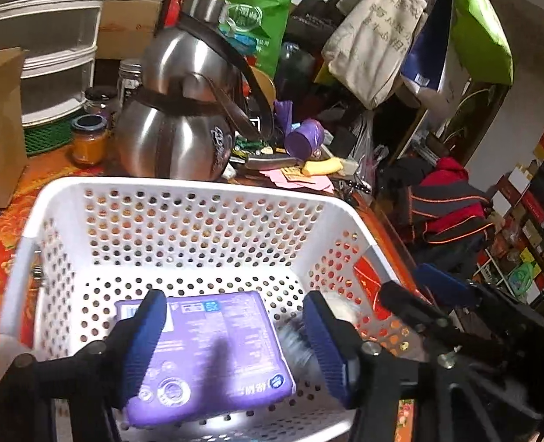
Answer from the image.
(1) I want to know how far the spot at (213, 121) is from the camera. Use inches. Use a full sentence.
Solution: The range from the camera to the spot at (213, 121) is 11.8 in.
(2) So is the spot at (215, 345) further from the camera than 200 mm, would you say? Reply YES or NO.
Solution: NO
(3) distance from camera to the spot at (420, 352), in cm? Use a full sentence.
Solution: The spot at (420, 352) is at a depth of 18.6 cm.
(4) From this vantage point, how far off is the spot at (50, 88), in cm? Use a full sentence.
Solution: From where the picture was taken, the spot at (50, 88) is about 27.4 cm away.
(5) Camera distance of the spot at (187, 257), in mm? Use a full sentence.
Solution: The camera sees the spot at (187, 257) at a depth of 275 mm.
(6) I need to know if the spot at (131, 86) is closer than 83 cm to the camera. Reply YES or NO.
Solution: YES
